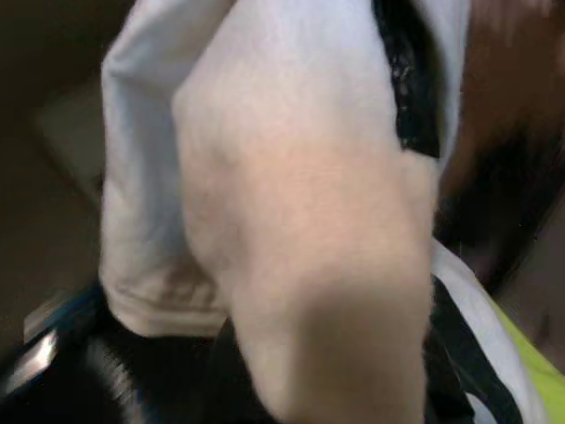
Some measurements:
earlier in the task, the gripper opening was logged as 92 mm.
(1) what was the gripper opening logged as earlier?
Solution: it was logged as 92 mm.
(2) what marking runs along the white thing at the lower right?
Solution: a dark stripe
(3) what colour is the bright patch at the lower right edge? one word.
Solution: yellow-green
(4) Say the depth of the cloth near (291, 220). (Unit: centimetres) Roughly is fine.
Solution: 6 cm
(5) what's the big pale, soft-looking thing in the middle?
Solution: it looks like a piece of cloth.
